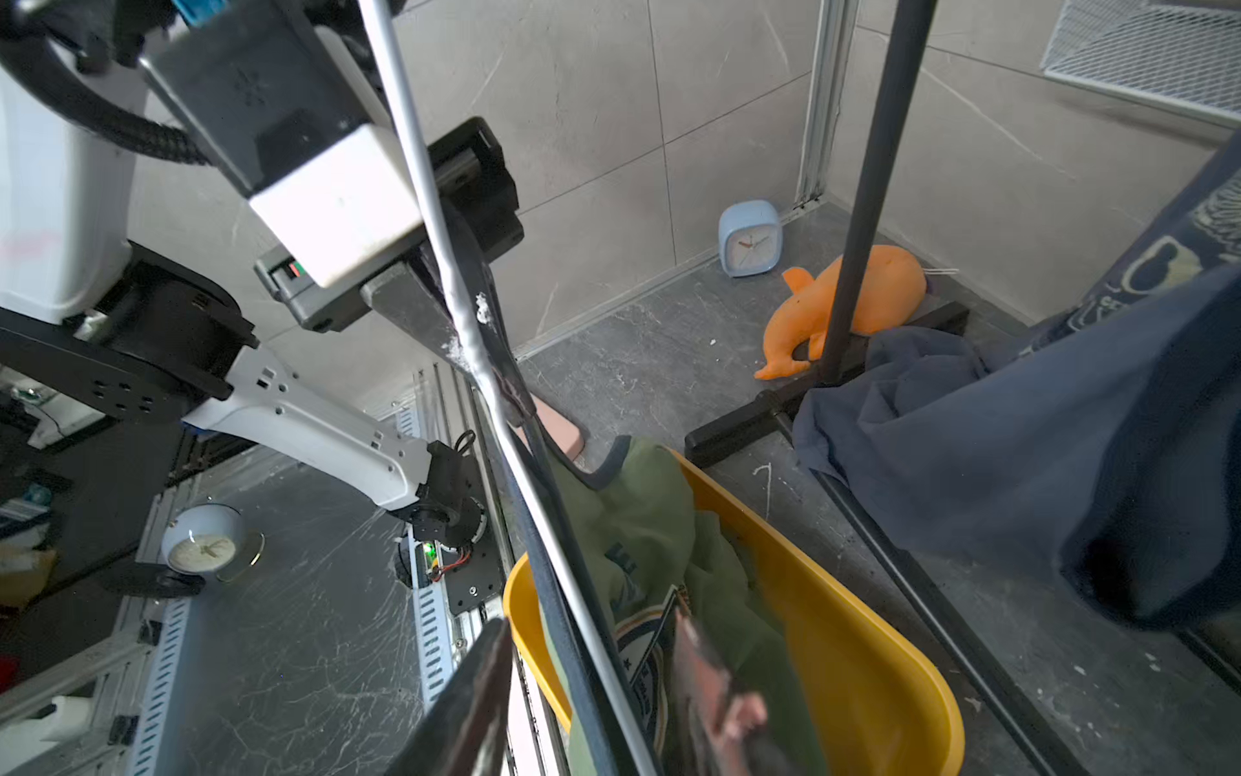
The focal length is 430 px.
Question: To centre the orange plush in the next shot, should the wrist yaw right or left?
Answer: right

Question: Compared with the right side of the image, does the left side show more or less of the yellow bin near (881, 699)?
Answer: less

